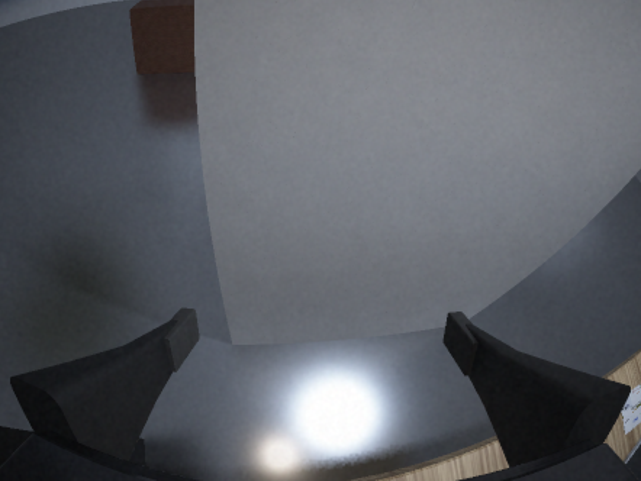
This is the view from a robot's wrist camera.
Which way, and how far, should the hand shift sideways to be centered on the point at <196, 2> in m? No need to be exact. Return JSON. Count right as positive.
Answer:
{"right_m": -0.10}
I'd like to know the vertical offset, gripper frame, from my fingers' line to the point at <196, 2>. Answer in m. No need to be exact. Return JSON. Count down as positive.
Answer:
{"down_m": -0.21}
How far is the point at <342, 171> from the end effector fingertips in m? No need to be exact. Return JSON.
Answer:
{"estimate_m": 0.28}
If we only count the gripper's forward direction, how far is the point at <196, 2> from the fingertips in m? No need to be exact. Return JSON.
Answer:
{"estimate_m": 0.11}
